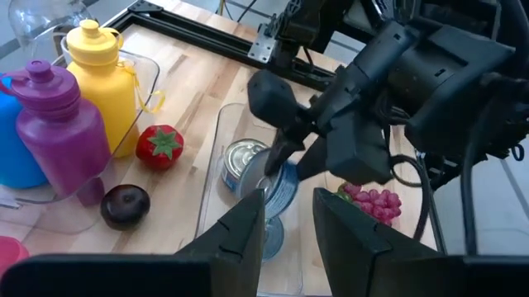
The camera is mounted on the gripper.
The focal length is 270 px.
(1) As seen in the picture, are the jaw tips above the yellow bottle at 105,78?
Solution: No.
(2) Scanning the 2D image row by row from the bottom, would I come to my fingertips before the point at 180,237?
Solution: No.
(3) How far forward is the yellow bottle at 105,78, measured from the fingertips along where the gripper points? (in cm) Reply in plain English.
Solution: The gripper's remaining advance to be level with the yellow bottle at 105,78 is 22.1 cm.
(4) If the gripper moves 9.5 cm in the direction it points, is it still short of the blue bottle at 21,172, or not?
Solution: yes
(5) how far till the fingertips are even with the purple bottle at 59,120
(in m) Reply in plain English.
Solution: Looking down the gripper's axis, the fingertips are behind the purple bottle at 59,120 by 0.150 m.
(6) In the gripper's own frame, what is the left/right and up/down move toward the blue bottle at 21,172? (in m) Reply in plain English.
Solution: To center the blue bottle at 21,172 on the tool axis, the gripper moves 0.306 m to the left and 0.078 m down.
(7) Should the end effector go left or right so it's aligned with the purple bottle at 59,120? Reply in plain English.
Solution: To bring the tool in line with the purple bottle at 59,120, nudge it left.
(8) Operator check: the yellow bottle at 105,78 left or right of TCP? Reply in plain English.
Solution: To bring the tool in line with the yellow bottle at 105,78, nudge it left.
